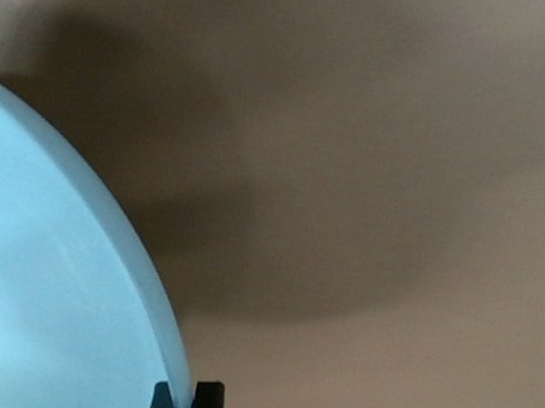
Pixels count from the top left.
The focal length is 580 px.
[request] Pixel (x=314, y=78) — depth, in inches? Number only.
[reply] 9.2
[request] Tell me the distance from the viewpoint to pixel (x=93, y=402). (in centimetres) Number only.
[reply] 20.3
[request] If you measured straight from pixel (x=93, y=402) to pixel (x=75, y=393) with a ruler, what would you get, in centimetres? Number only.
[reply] 0.9
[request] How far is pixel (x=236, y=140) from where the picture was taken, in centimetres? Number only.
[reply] 24.9
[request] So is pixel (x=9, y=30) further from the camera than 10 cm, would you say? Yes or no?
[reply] Yes.
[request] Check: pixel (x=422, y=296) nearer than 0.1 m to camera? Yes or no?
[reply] No.
